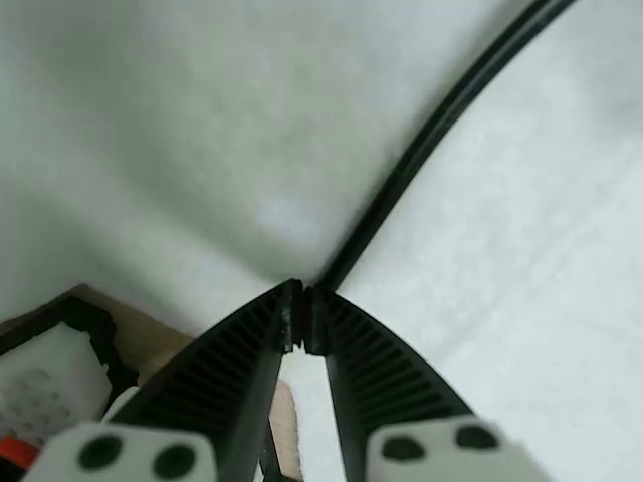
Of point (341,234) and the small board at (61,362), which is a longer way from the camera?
My answer is the small board at (61,362).
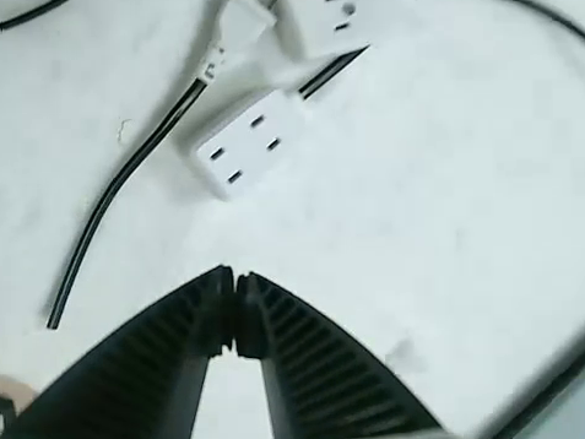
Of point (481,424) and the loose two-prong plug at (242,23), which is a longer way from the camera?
My answer is point (481,424).
